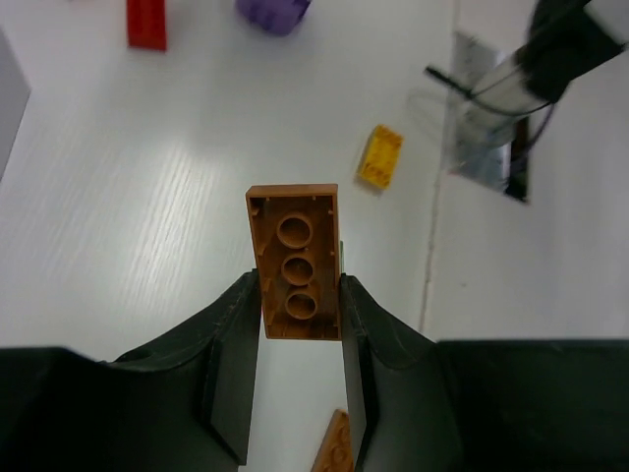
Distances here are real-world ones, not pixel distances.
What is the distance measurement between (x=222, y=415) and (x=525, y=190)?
47.7cm

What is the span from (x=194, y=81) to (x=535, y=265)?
1.358ft

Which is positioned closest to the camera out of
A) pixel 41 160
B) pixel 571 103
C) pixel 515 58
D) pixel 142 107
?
pixel 41 160

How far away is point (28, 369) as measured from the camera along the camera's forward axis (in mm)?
34

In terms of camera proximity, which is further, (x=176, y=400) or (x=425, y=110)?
(x=425, y=110)

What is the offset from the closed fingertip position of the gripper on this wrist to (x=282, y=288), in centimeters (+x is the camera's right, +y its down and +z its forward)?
(-0.7, 0.2, 0.4)

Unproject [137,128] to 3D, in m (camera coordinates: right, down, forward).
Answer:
(-0.151, -0.090, 0.319)

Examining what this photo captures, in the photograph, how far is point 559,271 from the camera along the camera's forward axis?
1.492ft

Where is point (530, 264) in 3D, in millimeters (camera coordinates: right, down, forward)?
(244, 32, 440)

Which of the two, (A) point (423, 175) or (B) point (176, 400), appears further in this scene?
(A) point (423, 175)

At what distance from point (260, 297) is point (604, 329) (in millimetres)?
493

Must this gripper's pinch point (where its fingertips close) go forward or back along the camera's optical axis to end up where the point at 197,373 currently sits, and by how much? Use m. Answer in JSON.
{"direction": "back", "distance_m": 0.080}

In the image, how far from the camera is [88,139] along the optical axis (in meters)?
0.304

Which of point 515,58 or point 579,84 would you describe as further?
point 579,84

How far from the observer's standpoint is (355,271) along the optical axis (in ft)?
1.188

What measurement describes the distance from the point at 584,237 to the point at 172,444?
21.95 inches

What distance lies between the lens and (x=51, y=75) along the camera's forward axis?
30.4cm

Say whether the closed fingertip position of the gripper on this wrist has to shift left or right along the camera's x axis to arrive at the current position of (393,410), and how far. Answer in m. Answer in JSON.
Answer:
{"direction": "right", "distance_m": 0.018}

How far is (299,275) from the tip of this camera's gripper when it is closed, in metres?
0.004

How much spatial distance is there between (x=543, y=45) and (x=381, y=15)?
0.638ft

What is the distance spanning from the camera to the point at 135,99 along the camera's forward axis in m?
0.324

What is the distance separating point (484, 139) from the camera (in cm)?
43.4

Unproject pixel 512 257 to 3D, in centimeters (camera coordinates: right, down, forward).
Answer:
(21.9, 2.4, 43.3)

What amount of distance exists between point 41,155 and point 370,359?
12.55 inches

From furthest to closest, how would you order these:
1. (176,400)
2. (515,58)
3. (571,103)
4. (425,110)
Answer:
1. (571,103)
2. (425,110)
3. (515,58)
4. (176,400)

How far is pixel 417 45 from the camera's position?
46.0 centimetres

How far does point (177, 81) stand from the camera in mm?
341
